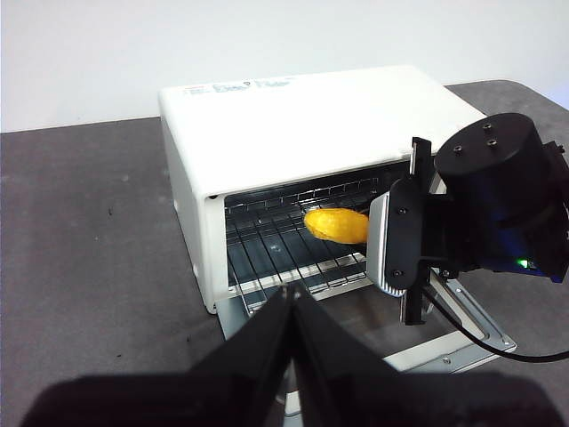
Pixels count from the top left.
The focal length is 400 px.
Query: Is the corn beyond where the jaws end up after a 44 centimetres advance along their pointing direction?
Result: no
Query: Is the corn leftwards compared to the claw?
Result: no
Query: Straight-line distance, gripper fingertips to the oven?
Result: I estimate 32.9 centimetres.
